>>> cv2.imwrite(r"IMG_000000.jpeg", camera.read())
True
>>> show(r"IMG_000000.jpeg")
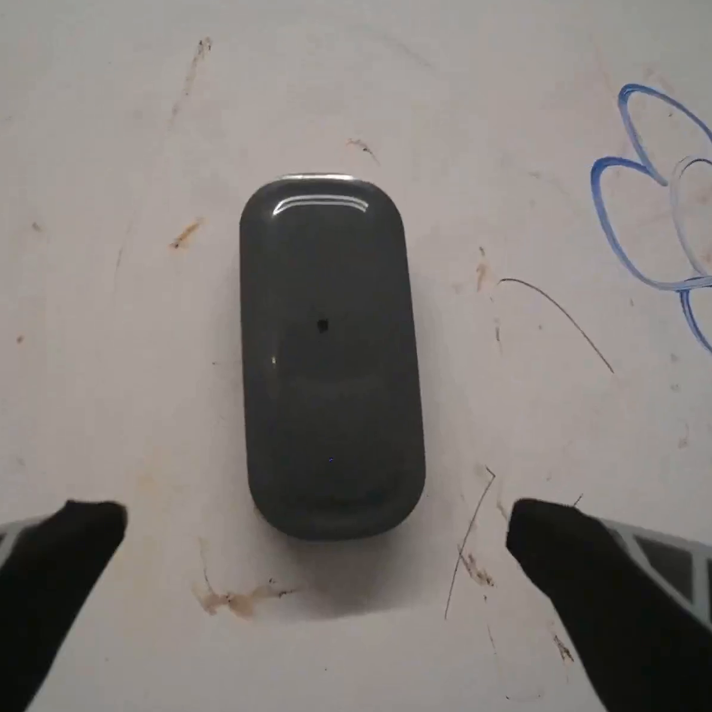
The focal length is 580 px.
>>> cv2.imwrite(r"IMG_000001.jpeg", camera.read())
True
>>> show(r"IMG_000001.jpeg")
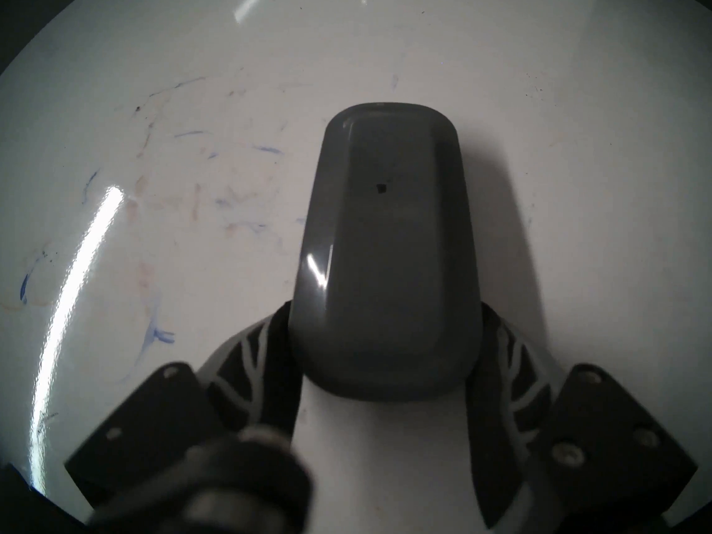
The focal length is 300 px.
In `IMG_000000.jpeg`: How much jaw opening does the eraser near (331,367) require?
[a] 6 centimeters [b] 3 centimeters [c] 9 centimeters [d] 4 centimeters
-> a
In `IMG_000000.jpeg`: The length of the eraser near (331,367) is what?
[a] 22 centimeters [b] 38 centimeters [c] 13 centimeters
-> c
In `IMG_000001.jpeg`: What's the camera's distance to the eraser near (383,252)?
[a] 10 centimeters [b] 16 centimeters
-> a
